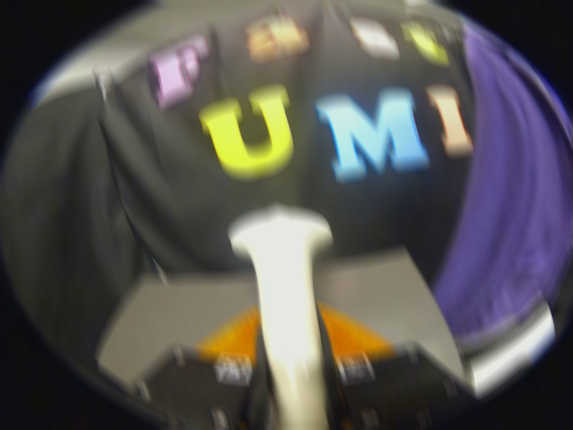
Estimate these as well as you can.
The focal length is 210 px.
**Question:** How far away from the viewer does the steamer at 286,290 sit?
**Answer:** Its depth is about 12 cm.

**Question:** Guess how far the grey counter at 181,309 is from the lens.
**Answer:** Somewhere near 25 cm.

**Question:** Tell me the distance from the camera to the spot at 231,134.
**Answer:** The depth is 65 cm.

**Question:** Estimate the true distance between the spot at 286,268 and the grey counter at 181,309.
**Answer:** The distance is about 24 cm.

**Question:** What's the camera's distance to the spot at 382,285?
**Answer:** It's roughly 23 cm from the lens.

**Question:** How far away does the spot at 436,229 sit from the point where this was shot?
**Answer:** Approximately 70 cm.

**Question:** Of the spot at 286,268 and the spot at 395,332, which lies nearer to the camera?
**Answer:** The spot at 286,268 is nearer.

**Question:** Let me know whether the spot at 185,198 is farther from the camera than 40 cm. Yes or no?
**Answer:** yes

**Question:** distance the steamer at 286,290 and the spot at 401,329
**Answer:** Roughly 15 cm.

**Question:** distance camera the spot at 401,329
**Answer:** Its depth is about 16 cm.

